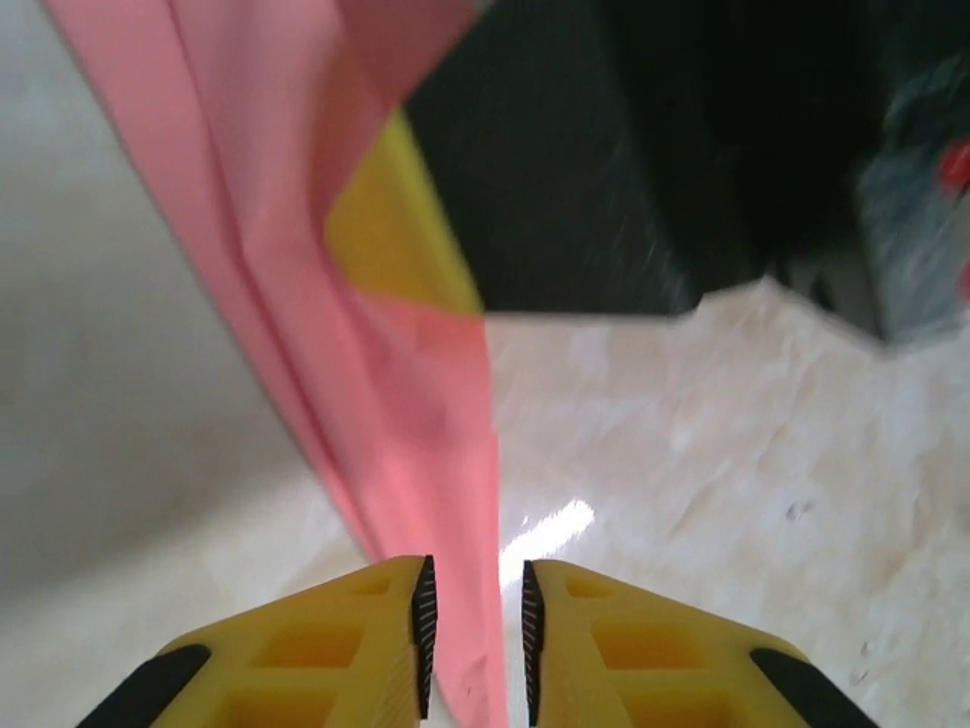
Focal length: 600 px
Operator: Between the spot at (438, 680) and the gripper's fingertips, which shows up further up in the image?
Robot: The gripper's fingertips are further up in the image.
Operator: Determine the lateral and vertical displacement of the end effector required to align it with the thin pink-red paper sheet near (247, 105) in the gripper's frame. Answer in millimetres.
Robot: The alignment correction needed for the thin pink-red paper sheet near (247, 105) in the gripper's own frame is 48 millimetres to the left and 67 millimetres up.
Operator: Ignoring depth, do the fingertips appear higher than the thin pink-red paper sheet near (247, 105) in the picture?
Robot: No.
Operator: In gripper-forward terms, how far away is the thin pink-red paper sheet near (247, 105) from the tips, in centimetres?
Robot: For the fingertips to be even with the thin pink-red paper sheet near (247, 105), the arm must advance 6.4 centimetres.
